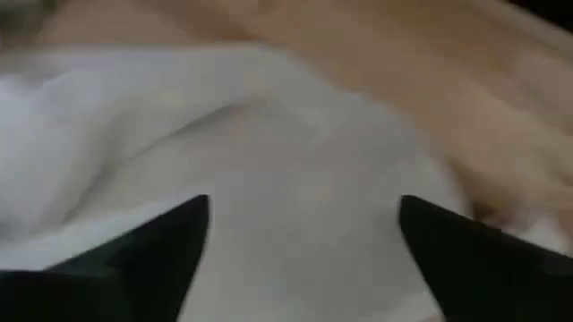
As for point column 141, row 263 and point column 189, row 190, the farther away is point column 189, row 190.
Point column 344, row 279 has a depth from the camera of 158 mm.
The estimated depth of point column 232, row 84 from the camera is 189 mm.
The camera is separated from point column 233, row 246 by 170 mm.
